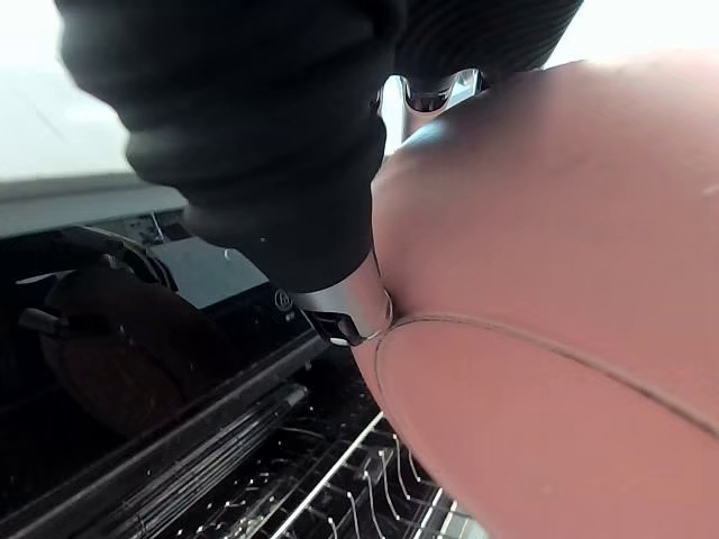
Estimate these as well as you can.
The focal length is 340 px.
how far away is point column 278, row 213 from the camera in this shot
59 millimetres.
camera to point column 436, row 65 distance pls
83 millimetres.
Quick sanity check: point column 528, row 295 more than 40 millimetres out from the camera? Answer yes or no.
Yes.
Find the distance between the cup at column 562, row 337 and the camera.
66 millimetres.
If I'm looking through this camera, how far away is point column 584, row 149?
70 millimetres.
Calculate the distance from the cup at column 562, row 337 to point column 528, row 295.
10 millimetres.
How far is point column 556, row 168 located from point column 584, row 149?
6 millimetres.
